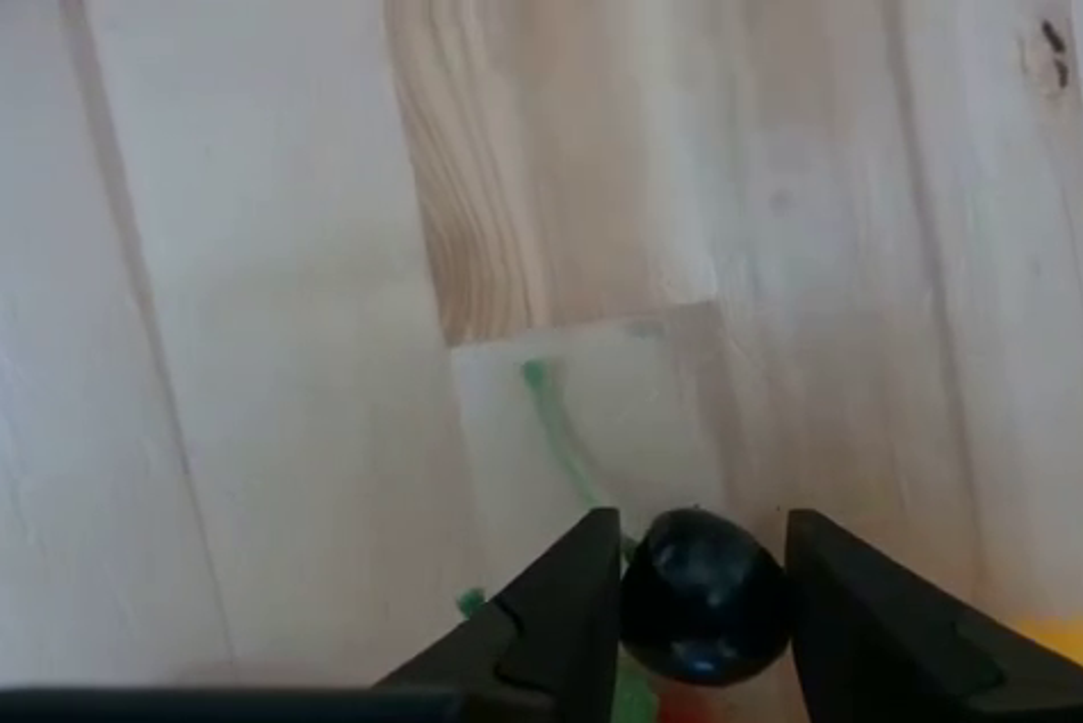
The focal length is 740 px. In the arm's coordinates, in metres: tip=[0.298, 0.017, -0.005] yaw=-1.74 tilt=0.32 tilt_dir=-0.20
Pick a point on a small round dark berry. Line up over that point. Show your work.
Small round dark berry: at (701, 598)
Where the gripper would land: (708, 537)
Gap right in the image ≈ -0.002 m
Gap up in the image ≈ -0.005 m
Image right, in the arm's axes = (cos(yaw), sin(yaw)) = (cos(-1.74), sin(-1.74)) = (-0.168, -0.986)
Image up, in the arm's axes = (-sin(yaw), cos(yaw)) = (0.986, -0.168)
Move = gap right × image right + gap up × image up = -0.002 × (-0.168, -0.986) + (-0.005) × (0.986, -0.168) = (-0.005, 0.003) m
Goal = tip + move = (0.298, 0.017) + (-0.005, 0.003) = (0.293, 0.020) m
Distance to move = √((-0.005)² + 0.003²) = 0.006 m
Lined up before the move (within 0.02 m)? 0.006 < 0.02, so yes
